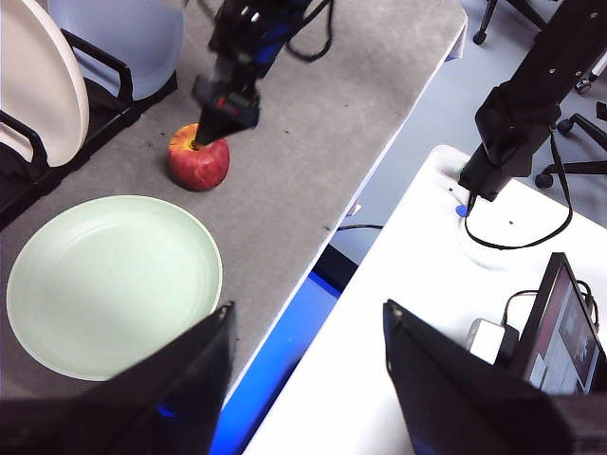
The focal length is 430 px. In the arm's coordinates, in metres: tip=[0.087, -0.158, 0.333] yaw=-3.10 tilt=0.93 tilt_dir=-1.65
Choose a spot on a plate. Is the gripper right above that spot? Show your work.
Plate: pixel (119, 274)
Spot straight below the gripper: (255, 449)
Error right in the image ≈ -0.154 m
Error up in the image ≈ 0.162 m
Image right, in the arm's axes = (cos(yaw), sin(yaw)) = (cos(-3.10), sin(-3.10)) = (-0.999, -0.042)
Image up, in the arm's axes = (-sin(yaw), cos(yaw)) = (0.042, -0.999)
Move = error right × image right + error up × image up = -0.154 × (-0.999, -0.042) + 0.162 × (0.042, -0.999) = (0.161, -0.155) m
Goal = tip + move = (0.087, -0.158) + (0.161, -0.155) = (0.248, -0.313) m
Length of the move = √(0.161² + (-0.155)²) = 0.223 m
Lined up (within 0.02 m)? 0.223 ≥ 0.02, so no
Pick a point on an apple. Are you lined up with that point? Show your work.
Apple: pixel (199, 168)
Spot straight below the gripper: (255, 449)
Error right in the image ≈ -0.084 m
Error up in the image ≈ 0.277 m
Image right, in the arm's axes = (cos(yaw), sin(yaw)) = (cos(-3.10), sin(-3.10)) = (-0.999, -0.042)
Image up, in the arm's axes = (-sin(yaw), cos(yaw)) = (0.042, -0.999)
Move = error right × image right + error up × image up = -0.084 × (-0.999, -0.042) + 0.277 × (0.042, -0.999) = (0.096, -0.273) m
Goal = tip + move = (0.087, -0.158) + (0.096, -0.273) = (0.183, -0.431) m
Length of the move = √(0.096² + (-0.273)²) = 0.289 m
Lined up (within 0.02 m)? 0.289 ≥ 0.02, so no
